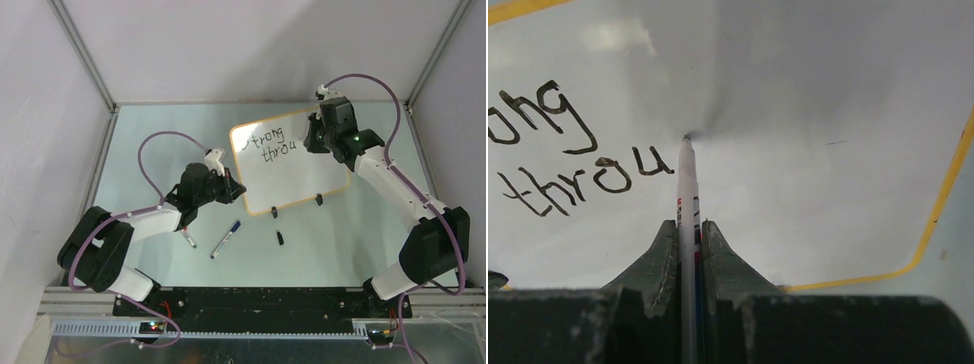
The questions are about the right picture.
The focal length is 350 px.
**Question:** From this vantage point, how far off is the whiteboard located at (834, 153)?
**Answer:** around 203 millimeters

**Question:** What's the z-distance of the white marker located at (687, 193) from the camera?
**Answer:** around 139 millimeters

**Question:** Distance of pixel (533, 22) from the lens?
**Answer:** around 134 millimeters

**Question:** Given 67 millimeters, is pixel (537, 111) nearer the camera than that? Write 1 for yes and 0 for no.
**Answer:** 0

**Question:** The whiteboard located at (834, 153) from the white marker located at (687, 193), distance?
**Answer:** around 101 millimeters

